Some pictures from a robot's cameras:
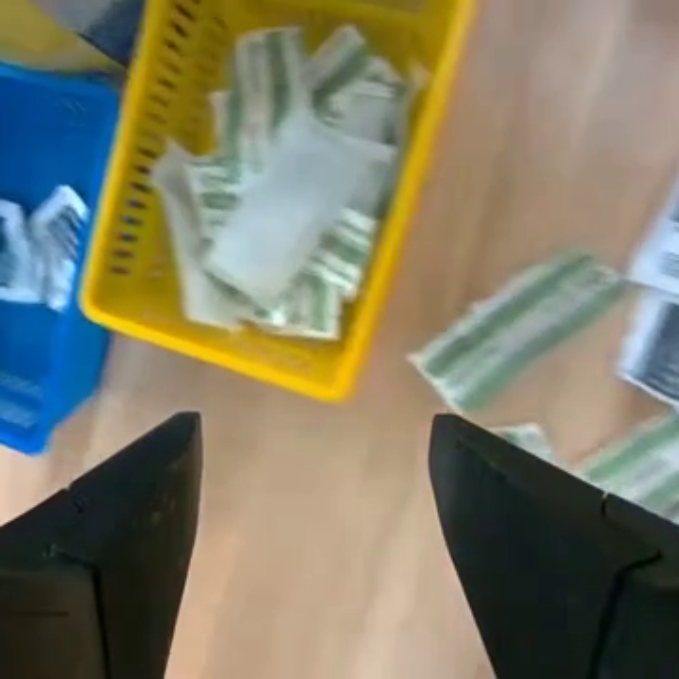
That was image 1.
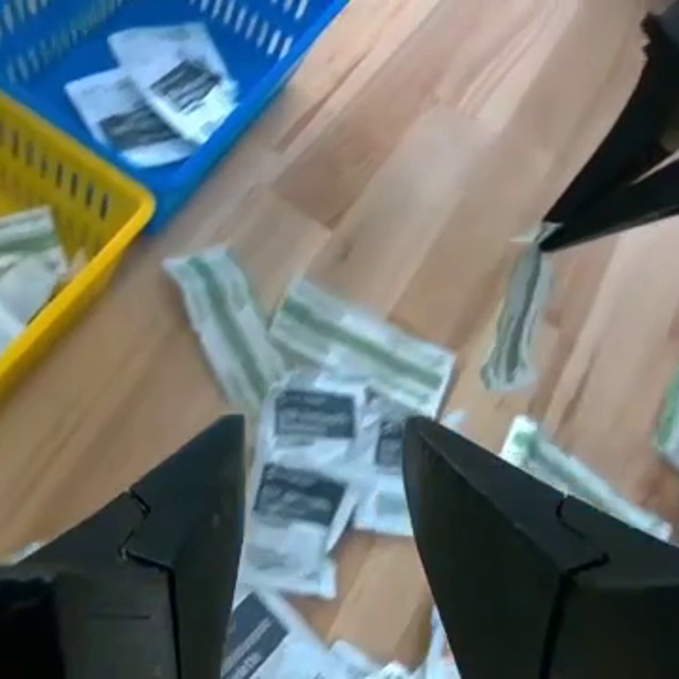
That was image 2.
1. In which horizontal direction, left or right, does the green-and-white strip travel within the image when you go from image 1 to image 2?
Left
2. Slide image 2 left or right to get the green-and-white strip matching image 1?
Right
